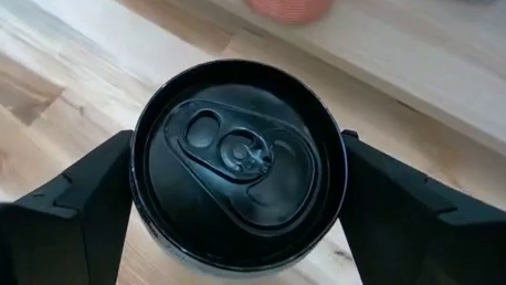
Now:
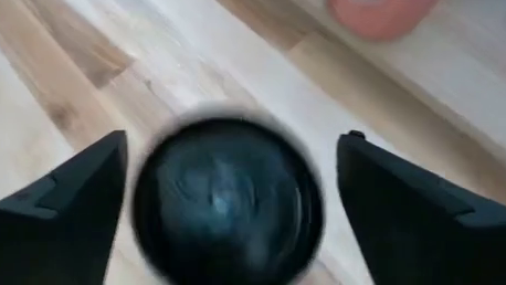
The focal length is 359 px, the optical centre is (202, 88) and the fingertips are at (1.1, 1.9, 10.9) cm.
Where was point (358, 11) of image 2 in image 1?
out of view
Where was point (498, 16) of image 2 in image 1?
out of view
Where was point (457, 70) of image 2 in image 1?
[379, 39]
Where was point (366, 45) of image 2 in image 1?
[290, 31]
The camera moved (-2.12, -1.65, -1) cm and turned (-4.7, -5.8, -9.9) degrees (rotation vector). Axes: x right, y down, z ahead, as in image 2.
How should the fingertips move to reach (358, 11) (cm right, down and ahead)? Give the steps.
Match in image 1: out of view, so can't triangulate
Depth by eye ≈ 22.4 cm
Right of the camera = (x - centre x) · depth / focal length = (358 - 202) · 22.4 / 359 = 9.7 cm
Down from the camera = (y - centre y) · depth / focal length = (11 - 88) · 22.4 / 359 = -4.8 cm
From the fingertips = (right, down, depth) - fingertips = (9.7, -4.8, 22.4) - (1.1, 1.9, 10.9) = (8.6, -6.7, 11.5) cm
Between the fingers? no
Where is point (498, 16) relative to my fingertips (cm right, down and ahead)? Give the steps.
Match in image 1: out of view, so can't triangulate
Depth by eye ≈ 24.3 cm
Right of the camera ≈ 20.4 cm
Down from the camera ≈ -5.0 cm
From the fingertips = (right, down, depth) - fingertips = (20.4, -5.0, 24.3) - (1.1, 1.9, 10.9) = (19.3, -6.9, 13.4) cm
Between the fingers? no
